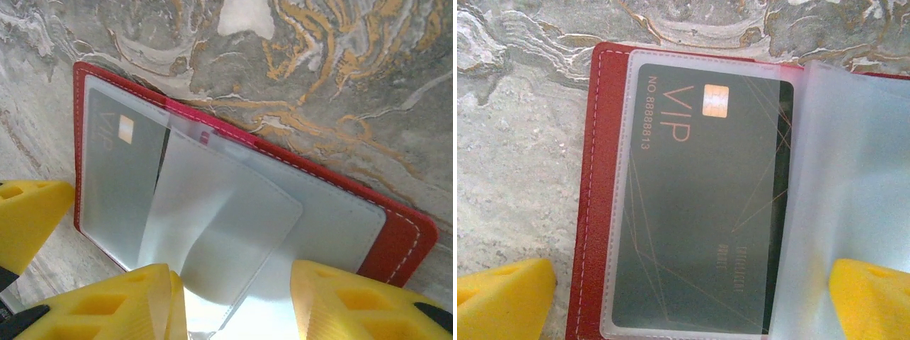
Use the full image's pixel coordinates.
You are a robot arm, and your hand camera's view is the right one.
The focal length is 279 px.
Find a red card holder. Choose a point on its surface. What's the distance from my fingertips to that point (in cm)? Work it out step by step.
Where the fingertips would meet: pixel (690, 274), depth ≈ 9.3 cm
Red card holder: pixel (596, 213), depth ≈ 9.7 cm
Ahead = object depth - fingertip depth = 9.7 - 9.3 = 0.4 cm
Right of the fingertips ≈ -3.3 cm
Down from the fingertips ≈ -2.0 cm
Straight-line distance = √(ahead² + right² + down²) = √(0.4² + (-3.3)² + (-2.0)²) = 3.9 cm
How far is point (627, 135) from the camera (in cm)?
9.7
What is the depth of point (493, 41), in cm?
10.3
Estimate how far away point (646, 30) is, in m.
0.106
